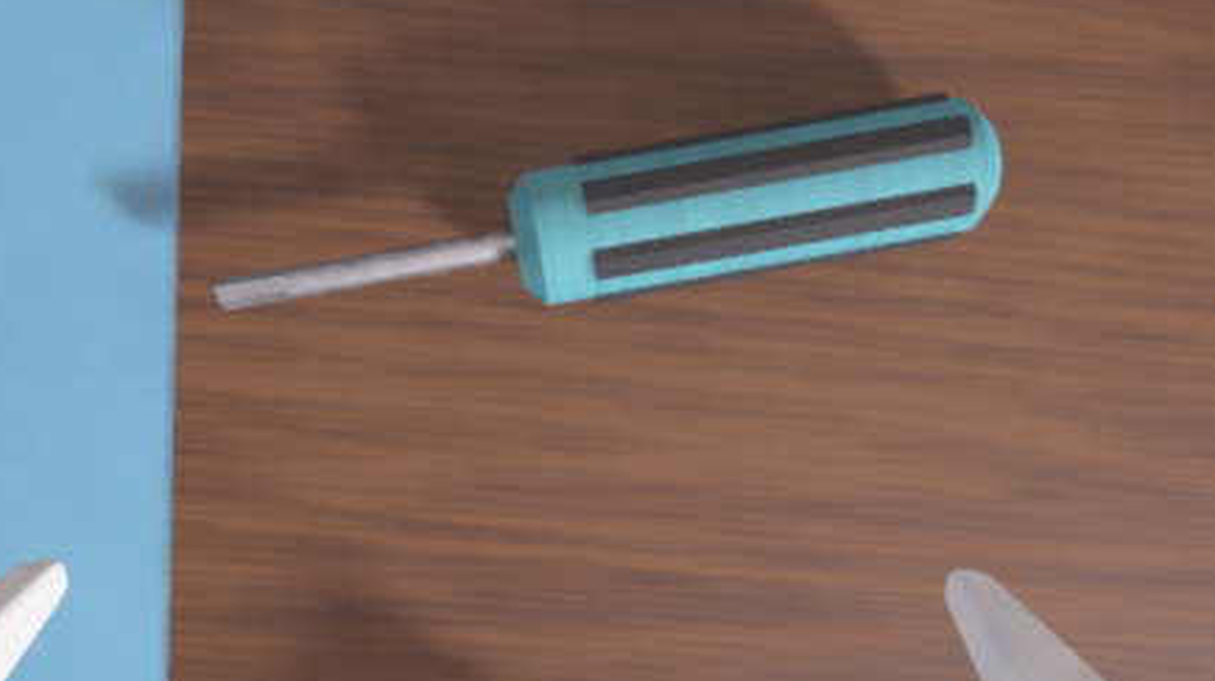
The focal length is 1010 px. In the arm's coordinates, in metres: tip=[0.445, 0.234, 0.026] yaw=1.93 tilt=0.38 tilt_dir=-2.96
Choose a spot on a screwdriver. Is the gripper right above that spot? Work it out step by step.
Screwdriver: pixel (708, 207)
Going straight down, the gripper lands at: (509, 497)
Error right in the picture: about 0.027 m
Error up in the picture: about 0.042 m
Picture right, in the arm's axes = (cos(yaw), sin(yaw)) = (cos(1.93), sin(1.93)) = (-0.352, 0.936)
Picture up, in the arm's axes = (-sin(yaw), cos(yaw)) = (-0.936, -0.352)
Move = error right * picture right + error up * picture up = 0.027 * (-0.352, 0.936) + 0.042 * (-0.936, -0.352) = (-0.049, 0.010) m
New position = tip + move = (0.445, 0.234) + (-0.049, 0.010) = (0.396, 0.244) m
Length of the move = sqrt((-0.049)^2 + 0.010^2) = 0.050 m
Lined up (within 0.02 m)? 0.050 >= 0.02, so no
